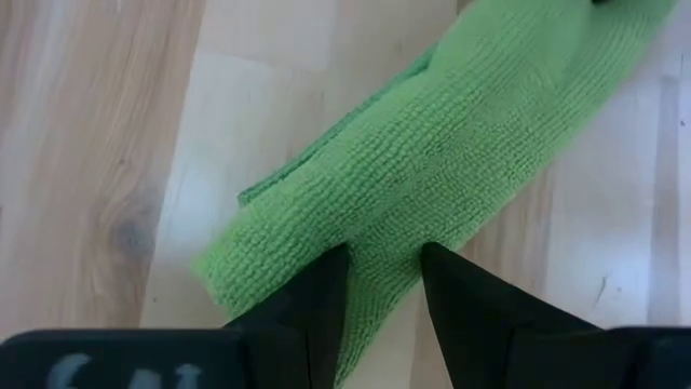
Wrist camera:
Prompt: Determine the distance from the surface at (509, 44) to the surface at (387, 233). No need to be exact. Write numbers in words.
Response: Seventy millimetres.

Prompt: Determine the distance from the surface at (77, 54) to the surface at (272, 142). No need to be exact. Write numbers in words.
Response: Sixty millimetres.

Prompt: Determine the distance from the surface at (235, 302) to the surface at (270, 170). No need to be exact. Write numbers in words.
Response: Thirty-nine millimetres.

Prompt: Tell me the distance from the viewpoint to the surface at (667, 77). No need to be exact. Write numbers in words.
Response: One hundred twenty-five millimetres.

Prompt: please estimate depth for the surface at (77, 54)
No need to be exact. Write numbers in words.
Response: Ninety-nine millimetres.

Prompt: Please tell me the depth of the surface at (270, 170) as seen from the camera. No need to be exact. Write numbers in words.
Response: One hundred five millimetres.

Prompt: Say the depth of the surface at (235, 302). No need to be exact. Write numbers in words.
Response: Ninety millimetres.

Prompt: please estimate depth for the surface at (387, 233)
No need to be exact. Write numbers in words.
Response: One hundred four millimetres.

